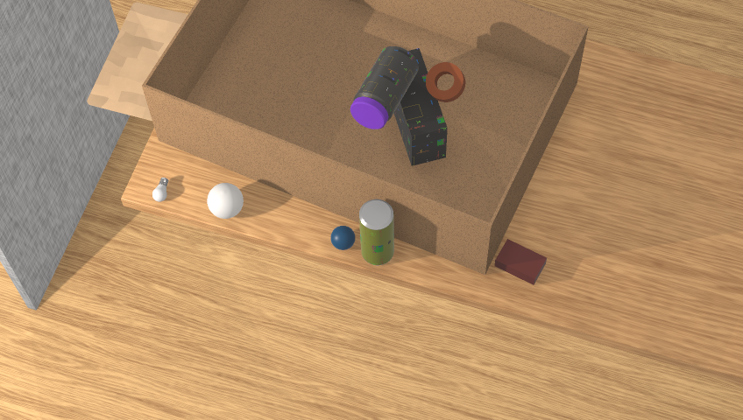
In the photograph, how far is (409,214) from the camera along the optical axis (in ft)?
7.058

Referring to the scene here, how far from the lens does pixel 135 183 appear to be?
2305 millimetres

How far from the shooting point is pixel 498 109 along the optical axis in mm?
2353

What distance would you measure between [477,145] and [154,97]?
541 millimetres

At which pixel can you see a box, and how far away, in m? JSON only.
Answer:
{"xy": [421, 120], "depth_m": 2.233}

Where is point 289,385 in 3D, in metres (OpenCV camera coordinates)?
(-0.167, 0.359, 2.830)

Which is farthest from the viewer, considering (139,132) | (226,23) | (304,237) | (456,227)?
(139,132)

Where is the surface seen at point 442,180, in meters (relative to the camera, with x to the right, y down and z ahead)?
(0.117, -0.049, 2.291)

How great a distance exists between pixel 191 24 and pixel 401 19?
1.281 ft

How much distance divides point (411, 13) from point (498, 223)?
0.479 meters

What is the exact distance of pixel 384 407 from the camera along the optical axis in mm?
2803

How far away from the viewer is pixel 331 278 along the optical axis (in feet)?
9.647

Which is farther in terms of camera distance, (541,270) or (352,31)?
(352,31)

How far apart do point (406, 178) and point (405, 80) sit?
179mm

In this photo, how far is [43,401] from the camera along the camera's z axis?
2.825 m

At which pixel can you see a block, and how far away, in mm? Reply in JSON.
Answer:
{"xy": [520, 262], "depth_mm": 2196}

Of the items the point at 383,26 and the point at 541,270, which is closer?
the point at 541,270

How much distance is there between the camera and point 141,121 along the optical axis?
3.135 metres

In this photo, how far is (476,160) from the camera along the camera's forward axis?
230.8 centimetres
